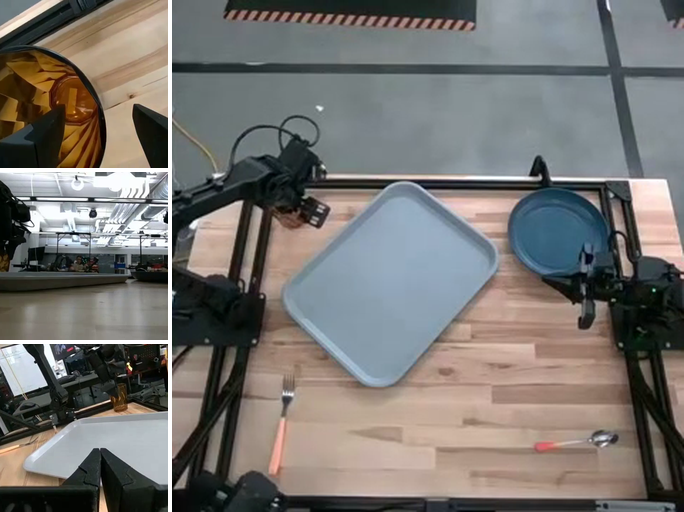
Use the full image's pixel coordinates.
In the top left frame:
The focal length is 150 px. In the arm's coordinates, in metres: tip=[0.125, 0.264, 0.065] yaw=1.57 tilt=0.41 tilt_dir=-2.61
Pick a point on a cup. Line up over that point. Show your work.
Cup: pixel (21, 107)
Going straight down, the gripper lands at: (109, 100)
Offset right in the picture ≈ -0.110 m
Offset up in the picture ≈ -0.009 m
Picture right, in the arm's axes = (cos(yaw), sin(yaw)) = (cos(1.57), sin(1.57)) = (0.001, 1.000)
Picture up, in the arm's axes = (-sin(yaw), cos(yaw)) = (-1.000, 0.001)
Move = offset right × picture right + offset up × picture up = -0.110 × (0.001, 1.000) + (-0.009) × (-1.000, 0.001) = (0.009, -0.110) m
New position = tip + move = (0.125, 0.264) + (0.009, -0.110) = (0.134, 0.154) m
Distance to move = √(0.009² + (-0.110)²) = 0.110 m
Lined up before moving (within 0.02 m)? 0.110 ≥ 0.02, so no
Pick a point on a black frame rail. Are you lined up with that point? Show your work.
Black frame rail: pixel (30, 28)
Going straight down, the gripper lands at: (109, 100)
Offset right in the picture ≈ -0.093 m
Offset up in the picture ≈ 0.089 m
Picture right, in the arm's axes = (cos(yaw), sin(yaw)) = (cos(1.57), sin(1.57)) = (0.001, 1.000)
Picture up, in the arm's axes = (-sin(yaw), cos(yaw)) = (-1.000, 0.001)
Move = offset right × picture right + offset up × picture up = -0.093 × (0.001, 1.000) + 0.089 × (-1.000, 0.001) = (-0.089, -0.093) m
New position = tip + move = (0.125, 0.264) + (-0.089, -0.093) = (0.036, 0.171) m
Distance to move = √((-0.089)² + (-0.093)²) = 0.129 m
Lined up (within 0.02 m)? 0.129 ≥ 0.02, so no
